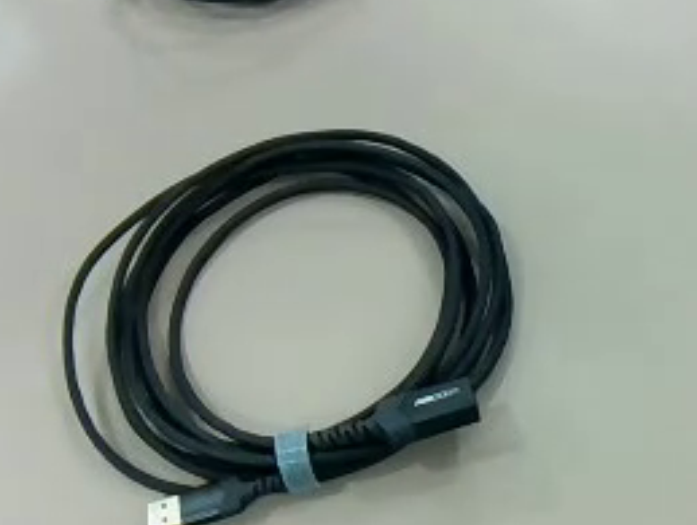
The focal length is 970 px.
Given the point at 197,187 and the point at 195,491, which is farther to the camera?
the point at 197,187

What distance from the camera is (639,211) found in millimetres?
359

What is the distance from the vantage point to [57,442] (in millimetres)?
358

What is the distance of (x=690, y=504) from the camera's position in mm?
292

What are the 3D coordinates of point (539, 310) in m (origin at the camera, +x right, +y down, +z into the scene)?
(0.068, 0.017, 0.344)

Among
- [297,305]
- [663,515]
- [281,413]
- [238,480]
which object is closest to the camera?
[663,515]

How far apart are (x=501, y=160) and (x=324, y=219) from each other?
0.07 metres

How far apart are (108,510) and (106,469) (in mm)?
16

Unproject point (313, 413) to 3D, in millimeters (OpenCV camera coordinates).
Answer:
(-13, 53, 341)

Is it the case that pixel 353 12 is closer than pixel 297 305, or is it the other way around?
pixel 297 305

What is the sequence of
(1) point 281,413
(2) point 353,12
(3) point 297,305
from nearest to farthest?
1. (1) point 281,413
2. (3) point 297,305
3. (2) point 353,12

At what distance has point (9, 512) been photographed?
346 mm

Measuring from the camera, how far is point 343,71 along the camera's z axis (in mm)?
433

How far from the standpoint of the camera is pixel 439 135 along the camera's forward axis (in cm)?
40.0

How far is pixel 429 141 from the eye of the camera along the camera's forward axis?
400mm

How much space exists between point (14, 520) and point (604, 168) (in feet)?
0.87

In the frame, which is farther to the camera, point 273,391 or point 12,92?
point 12,92

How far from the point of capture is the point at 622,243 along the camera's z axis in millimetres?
352

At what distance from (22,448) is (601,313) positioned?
0.23m

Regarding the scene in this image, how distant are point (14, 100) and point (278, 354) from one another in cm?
22.1

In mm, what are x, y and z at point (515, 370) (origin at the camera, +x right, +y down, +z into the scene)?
(58, 37, 333)

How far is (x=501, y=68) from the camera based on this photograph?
41.4 cm
